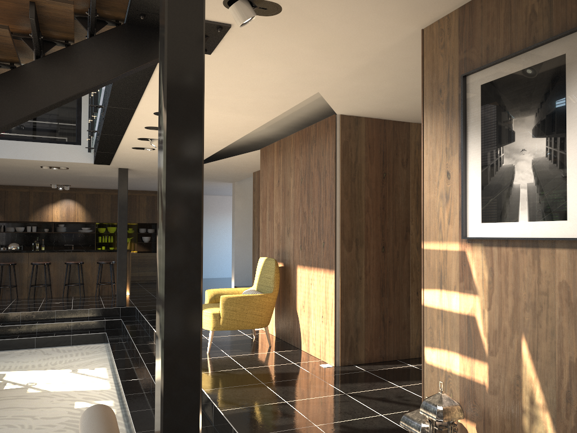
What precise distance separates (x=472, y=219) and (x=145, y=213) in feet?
42.8

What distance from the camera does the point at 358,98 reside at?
4.77 metres

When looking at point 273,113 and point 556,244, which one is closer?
point 556,244

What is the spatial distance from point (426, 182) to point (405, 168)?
2.66 m

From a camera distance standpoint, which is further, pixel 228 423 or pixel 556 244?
pixel 228 423

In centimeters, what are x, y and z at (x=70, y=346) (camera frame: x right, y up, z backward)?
(-378, -213, -865)

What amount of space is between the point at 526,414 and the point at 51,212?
13.7 m

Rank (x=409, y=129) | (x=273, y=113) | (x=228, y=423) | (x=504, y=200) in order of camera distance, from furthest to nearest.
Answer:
(x=409, y=129)
(x=273, y=113)
(x=228, y=423)
(x=504, y=200)

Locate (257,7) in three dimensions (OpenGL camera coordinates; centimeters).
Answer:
(-18, 124, -286)

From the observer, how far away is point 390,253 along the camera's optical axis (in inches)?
220

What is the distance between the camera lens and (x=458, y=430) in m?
2.80

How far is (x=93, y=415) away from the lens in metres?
2.51

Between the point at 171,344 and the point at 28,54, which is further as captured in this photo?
the point at 28,54

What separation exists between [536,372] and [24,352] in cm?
818

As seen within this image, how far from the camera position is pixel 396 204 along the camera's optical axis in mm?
5628

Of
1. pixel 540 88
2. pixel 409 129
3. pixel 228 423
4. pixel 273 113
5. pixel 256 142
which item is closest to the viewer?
pixel 540 88

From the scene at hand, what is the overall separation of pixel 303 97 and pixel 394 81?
895 mm

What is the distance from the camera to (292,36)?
10.8 ft

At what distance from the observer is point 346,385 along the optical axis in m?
4.64

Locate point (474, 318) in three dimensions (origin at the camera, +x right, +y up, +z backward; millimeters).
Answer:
(1008, -514, -2705)

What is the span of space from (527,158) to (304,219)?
379 centimetres

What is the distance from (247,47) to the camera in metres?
3.48

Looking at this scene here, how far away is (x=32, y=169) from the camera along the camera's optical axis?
10035 millimetres
